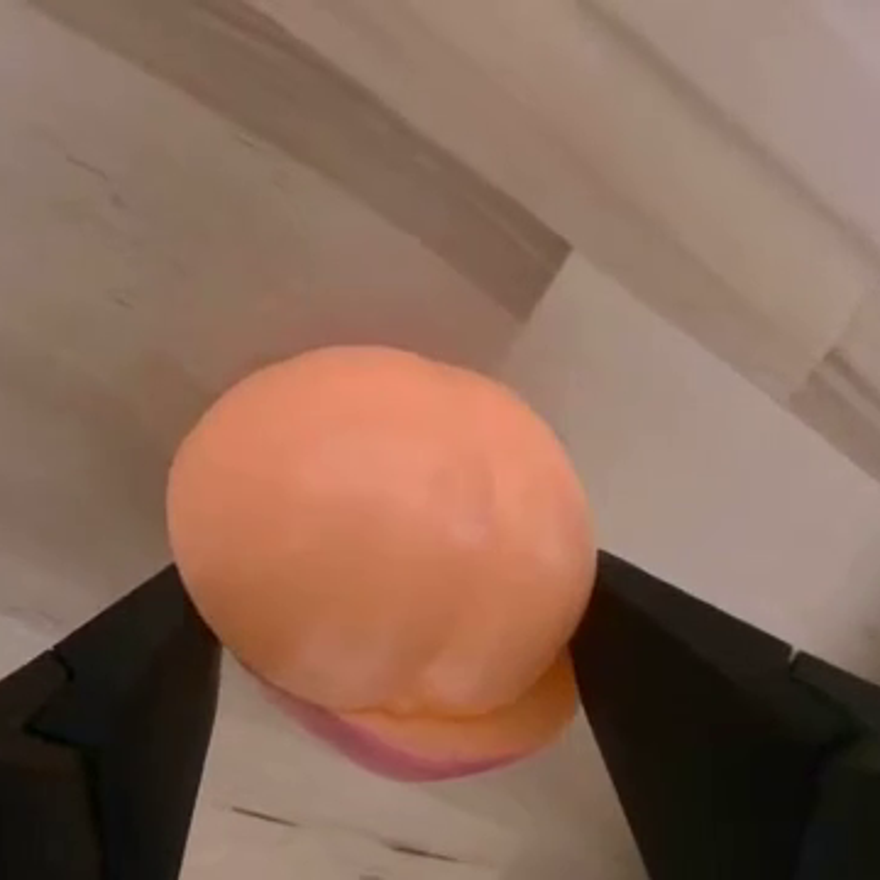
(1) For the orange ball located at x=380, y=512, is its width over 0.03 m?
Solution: yes
